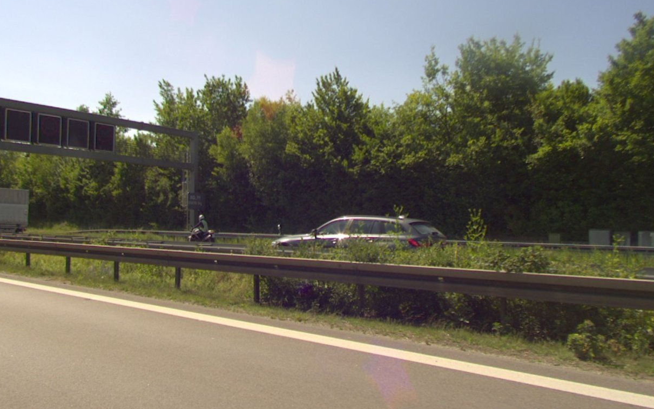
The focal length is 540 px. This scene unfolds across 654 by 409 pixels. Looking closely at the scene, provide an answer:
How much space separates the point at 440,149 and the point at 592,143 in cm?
742

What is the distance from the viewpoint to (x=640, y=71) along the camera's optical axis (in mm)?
25566

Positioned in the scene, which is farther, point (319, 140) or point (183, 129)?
point (183, 129)

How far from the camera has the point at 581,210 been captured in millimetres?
27272

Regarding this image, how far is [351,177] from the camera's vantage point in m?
33.7

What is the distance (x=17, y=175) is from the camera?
209 ft

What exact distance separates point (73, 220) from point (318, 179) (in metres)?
33.0

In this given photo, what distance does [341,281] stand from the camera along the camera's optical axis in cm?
779

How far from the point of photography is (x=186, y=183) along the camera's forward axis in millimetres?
42268

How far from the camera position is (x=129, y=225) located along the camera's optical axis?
49097mm

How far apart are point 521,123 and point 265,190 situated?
16.9 metres

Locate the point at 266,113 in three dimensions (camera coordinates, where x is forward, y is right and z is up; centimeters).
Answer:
(3885, -446, 640)

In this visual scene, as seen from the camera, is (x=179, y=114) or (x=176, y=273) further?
(x=179, y=114)

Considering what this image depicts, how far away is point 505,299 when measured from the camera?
6.58 meters

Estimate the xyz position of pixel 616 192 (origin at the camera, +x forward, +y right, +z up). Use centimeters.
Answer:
(2590, 1287, 53)

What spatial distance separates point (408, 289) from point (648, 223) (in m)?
23.0

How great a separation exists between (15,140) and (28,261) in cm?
1958

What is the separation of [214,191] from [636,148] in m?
27.5

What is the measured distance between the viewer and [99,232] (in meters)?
50.4

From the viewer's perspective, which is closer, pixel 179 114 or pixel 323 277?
pixel 323 277

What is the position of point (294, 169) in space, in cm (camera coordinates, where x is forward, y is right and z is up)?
(3888, -239, 242)

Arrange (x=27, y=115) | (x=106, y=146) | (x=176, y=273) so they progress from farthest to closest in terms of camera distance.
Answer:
1. (x=106, y=146)
2. (x=27, y=115)
3. (x=176, y=273)

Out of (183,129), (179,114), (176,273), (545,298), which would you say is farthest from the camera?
(179,114)
